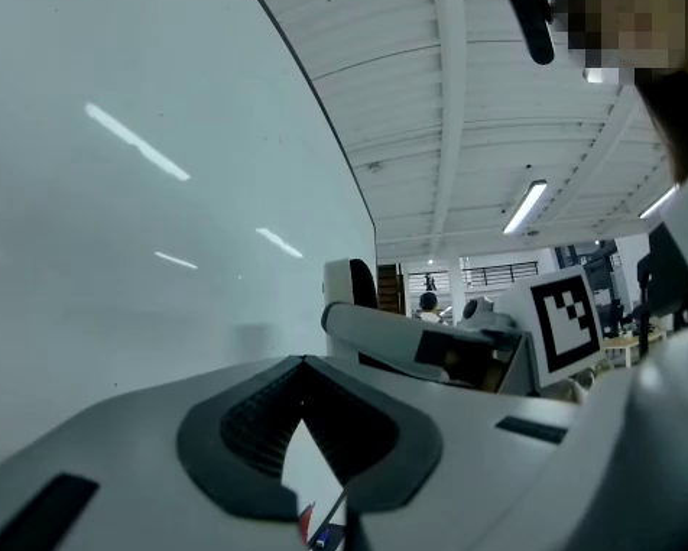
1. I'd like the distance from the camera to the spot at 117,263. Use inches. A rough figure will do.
3 inches.
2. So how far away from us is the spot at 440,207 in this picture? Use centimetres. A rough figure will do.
295 centimetres.
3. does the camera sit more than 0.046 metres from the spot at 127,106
Yep.
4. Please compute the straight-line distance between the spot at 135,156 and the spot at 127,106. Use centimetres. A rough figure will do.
4 centimetres.
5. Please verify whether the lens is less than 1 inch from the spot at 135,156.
Nope.
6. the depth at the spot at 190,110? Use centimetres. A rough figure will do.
11 centimetres.
